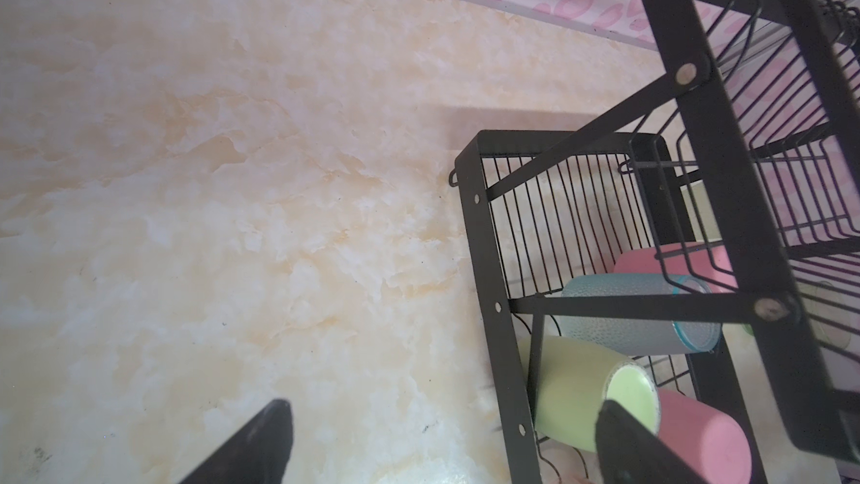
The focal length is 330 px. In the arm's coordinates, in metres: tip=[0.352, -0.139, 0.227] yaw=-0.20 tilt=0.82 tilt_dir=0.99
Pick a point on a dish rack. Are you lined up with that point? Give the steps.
Dish rack: pixel (739, 157)
Spot straight below the gripper: (346, 362)
Gap right in the picture: about 0.117 m
Gap up in the picture: about 0.086 m
Picture right, in the arm's axes = (cos(yaw), sin(yaw)) = (cos(-0.20), sin(-0.20)) = (0.980, -0.199)
Picture up, in the arm's axes = (-sin(yaw), cos(yaw)) = (0.199, 0.980)
Move = gap right * picture right + gap up * picture up = 0.117 * (0.980, -0.199) + 0.086 * (0.199, 0.980) = (0.132, 0.061) m
Target = tip + move = (0.352, -0.139) + (0.132, 0.061) = (0.484, -0.078) m
Length of the move = sqrt(0.132^2 + 0.061^2) = 0.145 m
Lined up (within 0.02 m)? 0.145 >= 0.02, so no
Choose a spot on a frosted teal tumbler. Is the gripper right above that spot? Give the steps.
Frosted teal tumbler: pixel (632, 337)
Spot straight below the gripper: (346, 362)
Gap right in the picture: about 0.227 m
Gap up in the picture: about 0.019 m
Picture right, in the arm's axes = (cos(yaw), sin(yaw)) = (cos(-0.20), sin(-0.20)) = (0.980, -0.199)
Picture up, in the arm's axes = (-sin(yaw), cos(yaw)) = (0.199, 0.980)
Move = gap right * picture right + gap up * picture up = 0.227 * (0.980, -0.199) + 0.019 * (0.199, 0.980) = (0.226, -0.027) m
Target = tip + move = (0.352, -0.139) + (0.226, -0.027) = (0.578, -0.166) m
Length of the move = sqrt(0.226^2 + (-0.027)^2) = 0.228 m
Lined up (within 0.02 m)? 0.228 >= 0.02, so no
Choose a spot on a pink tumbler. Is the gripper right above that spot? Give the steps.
Pink tumbler: pixel (700, 432)
Spot straight below the gripper: (346, 362)
Gap right in the picture: about 0.260 m
Gap up in the picture: about -0.048 m
Picture right, in the arm's axes = (cos(yaw), sin(yaw)) = (cos(-0.20), sin(-0.20)) = (0.980, -0.199)
Picture up, in the arm's axes = (-sin(yaw), cos(yaw)) = (0.199, 0.980)
Move = gap right * picture right + gap up * picture up = 0.260 * (0.980, -0.199) + (-0.048) * (0.199, 0.980) = (0.245, -0.099) m
Target = tip + move = (0.352, -0.139) + (0.245, -0.099) = (0.597, -0.238) m
Length of the move = sqrt(0.245^2 + (-0.099)^2) = 0.264 m
Lined up (within 0.02 m)? 0.264 >= 0.02, so no
